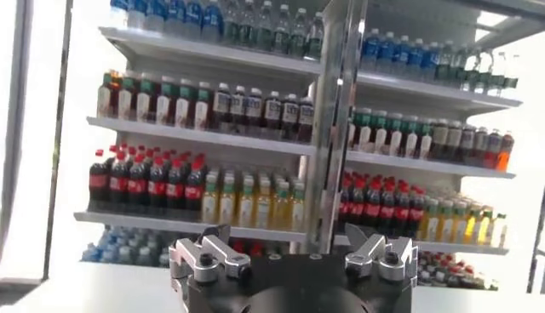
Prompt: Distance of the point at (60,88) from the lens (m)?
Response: 0.924

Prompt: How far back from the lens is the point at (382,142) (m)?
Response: 1.220

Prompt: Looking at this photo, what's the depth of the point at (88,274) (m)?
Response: 0.514

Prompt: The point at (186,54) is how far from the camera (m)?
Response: 1.177

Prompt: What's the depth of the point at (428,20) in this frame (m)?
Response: 1.518

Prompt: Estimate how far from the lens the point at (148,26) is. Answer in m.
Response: 1.102

